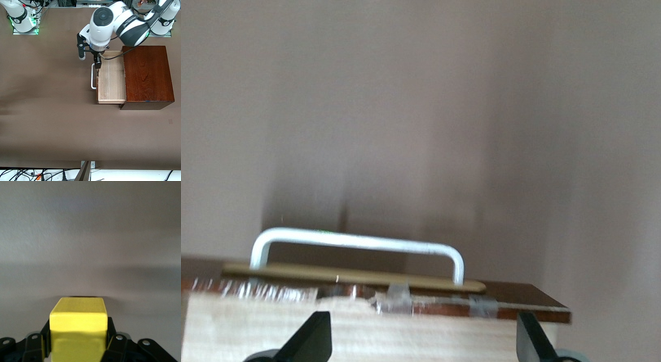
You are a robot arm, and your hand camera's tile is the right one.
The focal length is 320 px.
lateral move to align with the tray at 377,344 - 0.051 m to the left
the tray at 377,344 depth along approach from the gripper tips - 0.116 m
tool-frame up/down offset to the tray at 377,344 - 0.079 m down
